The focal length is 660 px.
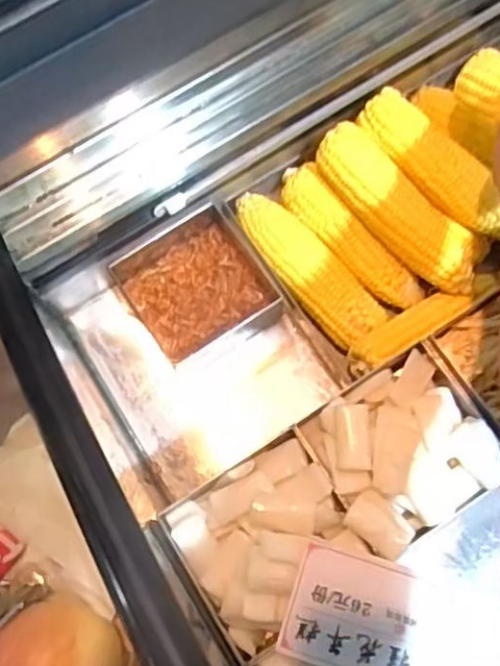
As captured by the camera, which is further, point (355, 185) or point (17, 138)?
point (355, 185)

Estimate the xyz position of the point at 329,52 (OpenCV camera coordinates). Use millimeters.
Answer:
(73, -257, 610)

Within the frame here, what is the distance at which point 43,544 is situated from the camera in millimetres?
457

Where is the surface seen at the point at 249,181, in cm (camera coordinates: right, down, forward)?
(0.0, -15.2, 66.7)

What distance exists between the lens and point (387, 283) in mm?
639

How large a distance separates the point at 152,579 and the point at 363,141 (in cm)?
43.9

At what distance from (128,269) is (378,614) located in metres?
0.411

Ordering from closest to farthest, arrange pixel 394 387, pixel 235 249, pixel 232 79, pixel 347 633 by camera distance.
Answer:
pixel 347 633
pixel 394 387
pixel 232 79
pixel 235 249

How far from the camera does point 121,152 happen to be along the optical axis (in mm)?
584

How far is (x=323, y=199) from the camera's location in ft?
2.137

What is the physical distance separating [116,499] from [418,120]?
17.76 inches

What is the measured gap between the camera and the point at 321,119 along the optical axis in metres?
0.643

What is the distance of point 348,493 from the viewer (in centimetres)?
48.2

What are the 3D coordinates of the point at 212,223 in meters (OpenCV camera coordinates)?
(-0.039, -0.113, 0.690)

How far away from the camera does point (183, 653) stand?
0.306 metres

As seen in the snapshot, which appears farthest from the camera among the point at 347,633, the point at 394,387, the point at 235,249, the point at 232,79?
the point at 235,249

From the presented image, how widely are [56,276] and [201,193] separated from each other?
152 mm

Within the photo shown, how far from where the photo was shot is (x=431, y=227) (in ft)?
1.938

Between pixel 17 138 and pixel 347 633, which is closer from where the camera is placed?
pixel 347 633

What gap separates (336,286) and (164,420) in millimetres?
211

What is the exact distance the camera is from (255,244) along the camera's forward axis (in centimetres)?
65.8

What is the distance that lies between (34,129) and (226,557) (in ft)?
1.214

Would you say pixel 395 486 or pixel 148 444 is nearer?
pixel 395 486
